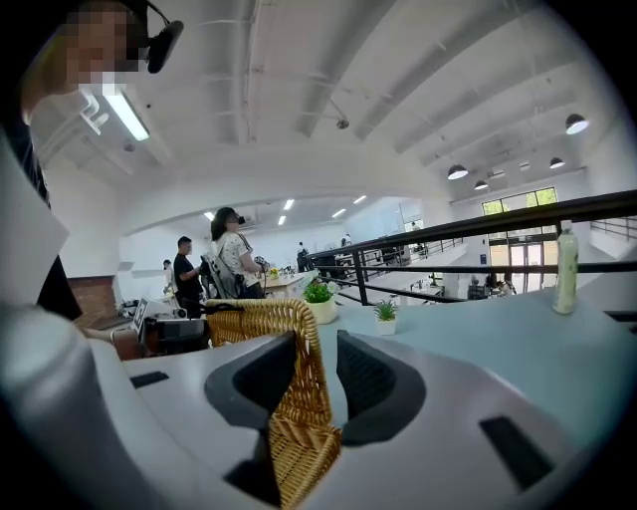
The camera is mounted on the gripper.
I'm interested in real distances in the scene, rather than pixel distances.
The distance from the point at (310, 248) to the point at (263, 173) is three hundred fourteen centimetres.
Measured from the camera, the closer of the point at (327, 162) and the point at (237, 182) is the point at (237, 182).
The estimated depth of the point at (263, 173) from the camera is two hundred thirty-seven centimetres.
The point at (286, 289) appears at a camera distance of one hundred fifty-three centimetres.
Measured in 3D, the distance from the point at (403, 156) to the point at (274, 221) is four hundred sixty centimetres.
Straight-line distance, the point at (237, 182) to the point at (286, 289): two hundred two centimetres.
